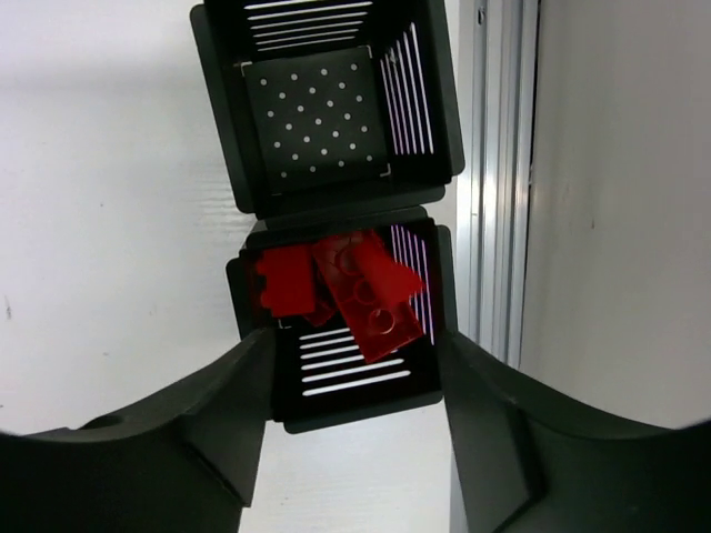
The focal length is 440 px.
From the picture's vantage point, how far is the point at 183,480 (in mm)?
69

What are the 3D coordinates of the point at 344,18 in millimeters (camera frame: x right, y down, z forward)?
(-8, -111, 190)

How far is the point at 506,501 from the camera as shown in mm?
79

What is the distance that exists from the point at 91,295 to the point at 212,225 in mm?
83

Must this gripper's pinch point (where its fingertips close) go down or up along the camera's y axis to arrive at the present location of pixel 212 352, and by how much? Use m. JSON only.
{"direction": "down", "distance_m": 0.030}

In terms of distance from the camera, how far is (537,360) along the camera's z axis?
33.1 centimetres

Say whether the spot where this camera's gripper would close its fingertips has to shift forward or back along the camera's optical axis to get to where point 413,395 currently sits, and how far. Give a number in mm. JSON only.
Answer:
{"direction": "forward", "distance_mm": 36}

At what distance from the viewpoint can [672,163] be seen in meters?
0.207

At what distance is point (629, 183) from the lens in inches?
9.23

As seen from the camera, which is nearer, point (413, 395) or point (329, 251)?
point (413, 395)

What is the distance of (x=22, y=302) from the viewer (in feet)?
0.823

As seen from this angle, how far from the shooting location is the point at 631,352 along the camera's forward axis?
24.4 centimetres

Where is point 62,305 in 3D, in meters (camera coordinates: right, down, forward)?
(-0.177, 0.020, 0.255)

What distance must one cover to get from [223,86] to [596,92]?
0.215 meters

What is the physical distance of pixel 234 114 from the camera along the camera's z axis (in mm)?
163

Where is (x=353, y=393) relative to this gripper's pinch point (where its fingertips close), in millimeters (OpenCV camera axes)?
(-1, 32, 43)

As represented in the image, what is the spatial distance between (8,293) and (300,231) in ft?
0.657

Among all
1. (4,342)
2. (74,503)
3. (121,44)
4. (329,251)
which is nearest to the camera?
(74,503)

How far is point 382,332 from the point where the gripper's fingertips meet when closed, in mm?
60

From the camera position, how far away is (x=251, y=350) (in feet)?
0.380

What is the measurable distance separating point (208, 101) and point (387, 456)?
10.36 inches

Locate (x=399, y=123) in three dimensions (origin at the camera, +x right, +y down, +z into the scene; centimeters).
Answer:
(1.8, -7.5, 22.0)

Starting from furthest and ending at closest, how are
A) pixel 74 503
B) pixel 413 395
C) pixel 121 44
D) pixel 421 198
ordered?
1. pixel 121 44
2. pixel 413 395
3. pixel 421 198
4. pixel 74 503

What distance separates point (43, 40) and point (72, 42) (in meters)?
0.013

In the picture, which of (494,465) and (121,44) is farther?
(121,44)

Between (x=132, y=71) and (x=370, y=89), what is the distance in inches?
5.09

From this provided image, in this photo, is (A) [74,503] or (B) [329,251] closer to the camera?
(A) [74,503]
